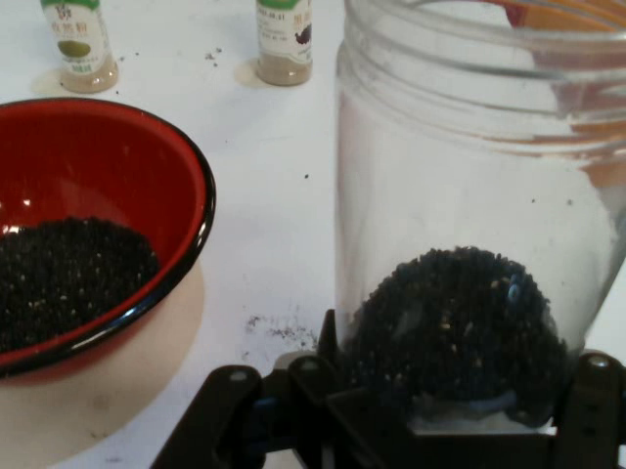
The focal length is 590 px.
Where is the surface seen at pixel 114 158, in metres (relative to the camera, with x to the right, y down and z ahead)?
(-0.097, -0.037, 0.291)

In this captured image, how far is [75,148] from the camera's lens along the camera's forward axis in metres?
0.293

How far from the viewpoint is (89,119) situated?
286mm

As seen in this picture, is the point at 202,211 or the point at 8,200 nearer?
the point at 202,211

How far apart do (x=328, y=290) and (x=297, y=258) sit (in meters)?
0.026

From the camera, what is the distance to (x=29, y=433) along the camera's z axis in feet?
0.777

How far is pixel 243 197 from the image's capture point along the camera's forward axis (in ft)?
1.092

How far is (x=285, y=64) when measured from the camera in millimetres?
399

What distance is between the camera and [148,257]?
11.43 inches

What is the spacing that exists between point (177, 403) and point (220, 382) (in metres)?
0.128

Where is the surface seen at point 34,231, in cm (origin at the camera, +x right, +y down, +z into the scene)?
(-14.0, -0.2, 30.1)

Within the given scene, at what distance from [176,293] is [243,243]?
4.4 centimetres

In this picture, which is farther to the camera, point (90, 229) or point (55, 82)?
point (55, 82)

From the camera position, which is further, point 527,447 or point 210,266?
point 210,266

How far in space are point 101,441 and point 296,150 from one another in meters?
0.198

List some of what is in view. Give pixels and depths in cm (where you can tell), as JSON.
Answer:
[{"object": "bowl", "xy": [99, 155], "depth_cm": 29.3}, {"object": "jar", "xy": [469, 194]}]

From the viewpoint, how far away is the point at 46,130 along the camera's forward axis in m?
0.289

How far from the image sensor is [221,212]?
324 millimetres
